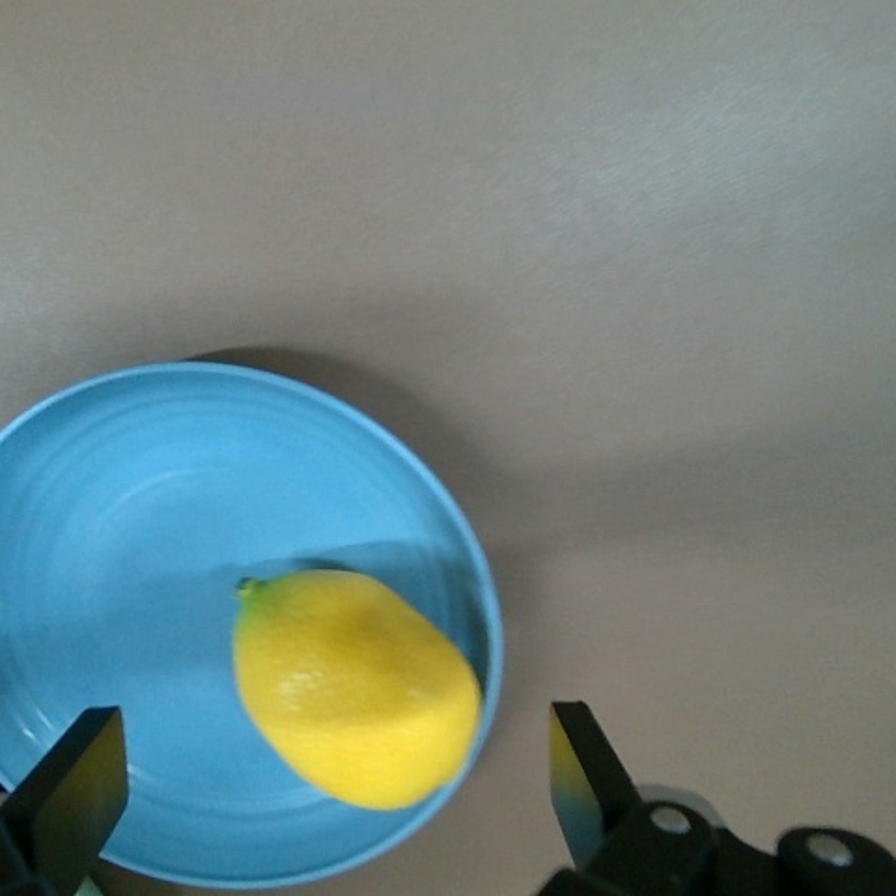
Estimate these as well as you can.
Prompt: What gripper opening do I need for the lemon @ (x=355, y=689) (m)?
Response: That'd be about 0.06 meters.

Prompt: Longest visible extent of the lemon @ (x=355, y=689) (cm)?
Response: That's around 9 centimeters.

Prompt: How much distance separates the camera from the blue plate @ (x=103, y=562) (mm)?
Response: 259 millimeters, roughly.

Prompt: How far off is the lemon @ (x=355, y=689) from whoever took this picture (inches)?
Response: I'd estimate 8 inches.

